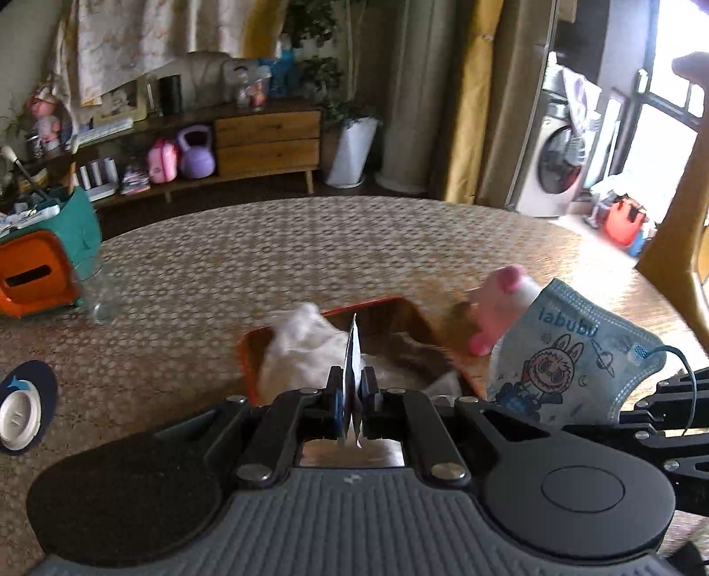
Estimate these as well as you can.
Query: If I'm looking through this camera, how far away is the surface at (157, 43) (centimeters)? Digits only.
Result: 101.6
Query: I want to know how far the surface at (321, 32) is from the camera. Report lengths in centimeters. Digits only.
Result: 121.5
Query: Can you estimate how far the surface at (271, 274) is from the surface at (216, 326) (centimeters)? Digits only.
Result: 11.6
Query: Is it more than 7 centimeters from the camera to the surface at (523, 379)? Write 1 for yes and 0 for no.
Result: 1
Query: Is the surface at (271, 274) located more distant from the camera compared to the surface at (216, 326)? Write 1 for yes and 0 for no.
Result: 1
